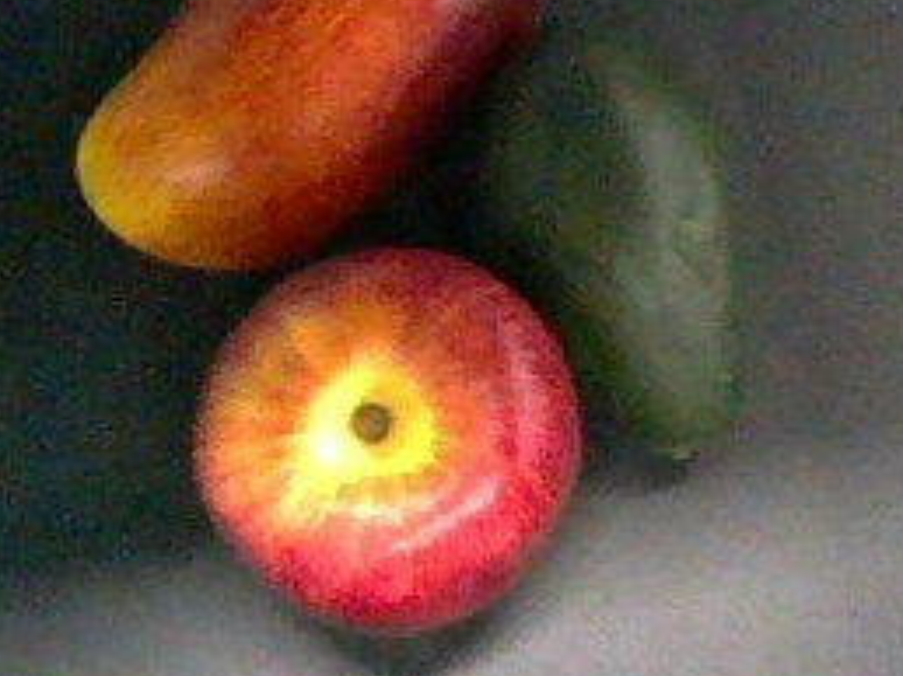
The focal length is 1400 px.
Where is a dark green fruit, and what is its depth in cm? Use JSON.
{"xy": [610, 232], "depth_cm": 27.8}
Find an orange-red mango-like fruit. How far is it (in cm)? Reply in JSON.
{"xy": [316, 54], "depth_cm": 27.8}
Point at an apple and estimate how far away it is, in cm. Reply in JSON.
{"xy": [386, 436], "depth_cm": 25.4}
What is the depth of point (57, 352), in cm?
32.0
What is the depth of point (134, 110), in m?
0.286
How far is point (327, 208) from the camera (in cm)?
28.8
